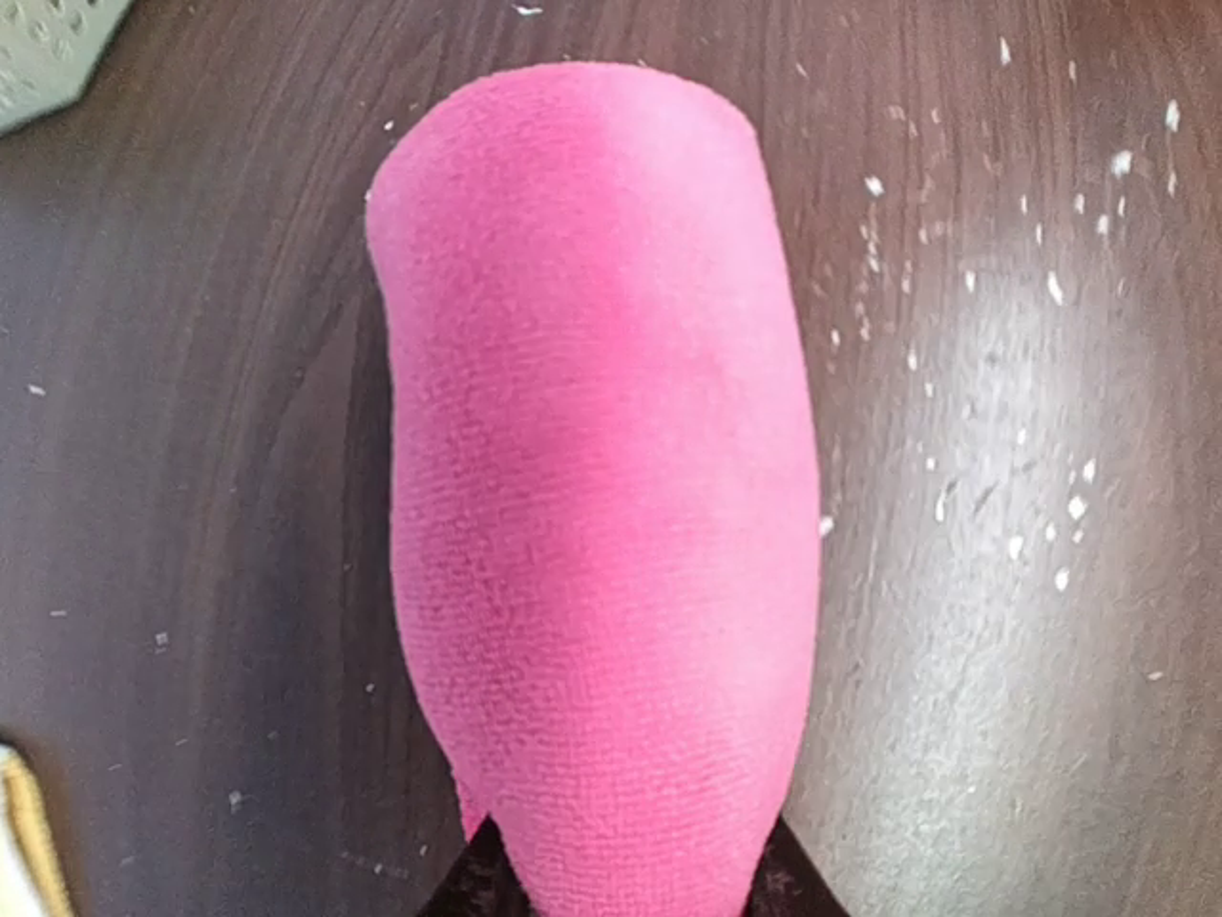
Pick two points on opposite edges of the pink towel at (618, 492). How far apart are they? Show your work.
True span ≈ 5.3 cm
Endpoints: (392, 508), (817, 478)
Apparent span = √((817 - 392)² + (508 - 478)²) = 426 px
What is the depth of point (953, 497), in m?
0.115
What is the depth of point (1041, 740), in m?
0.106
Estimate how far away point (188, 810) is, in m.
0.135
